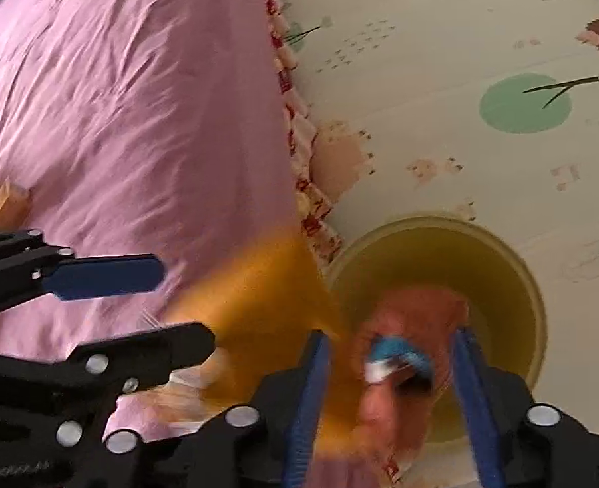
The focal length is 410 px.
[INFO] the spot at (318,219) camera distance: 64.0 centimeters
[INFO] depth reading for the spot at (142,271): 18.4 centimeters
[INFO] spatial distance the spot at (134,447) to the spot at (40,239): 15.0 centimeters
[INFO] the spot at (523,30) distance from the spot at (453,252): 67.2 centimeters
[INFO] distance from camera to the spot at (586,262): 60.9 centimeters
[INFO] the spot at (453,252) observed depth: 52.0 centimeters
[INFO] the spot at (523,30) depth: 78.0 centimeters
